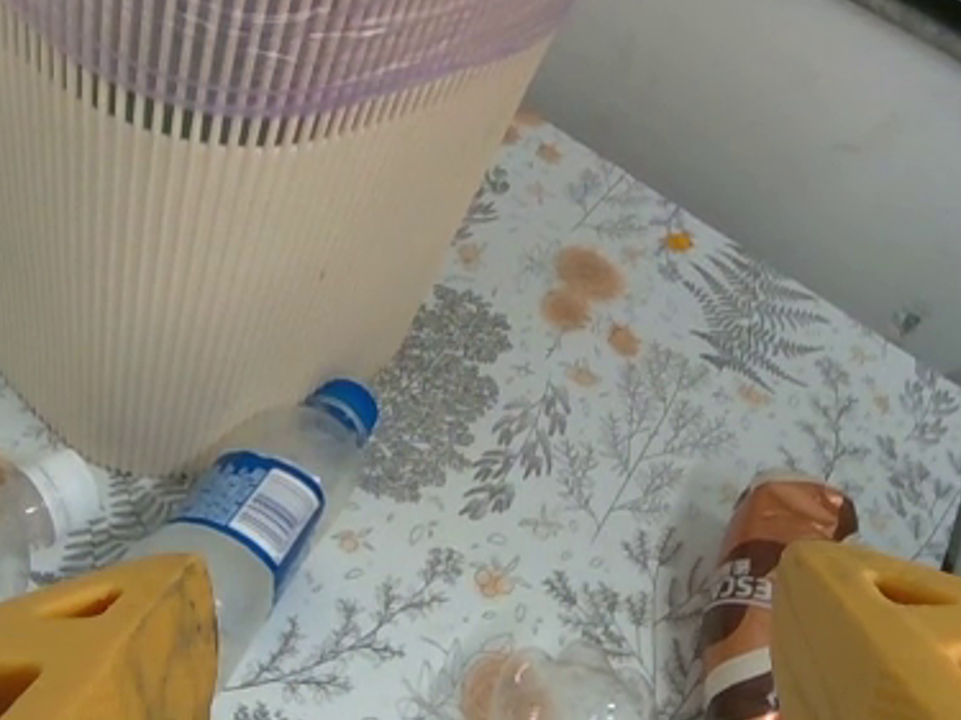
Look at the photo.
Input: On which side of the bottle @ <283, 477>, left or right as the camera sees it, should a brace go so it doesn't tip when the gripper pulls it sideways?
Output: Right.
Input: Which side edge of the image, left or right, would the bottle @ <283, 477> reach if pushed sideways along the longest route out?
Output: Right.
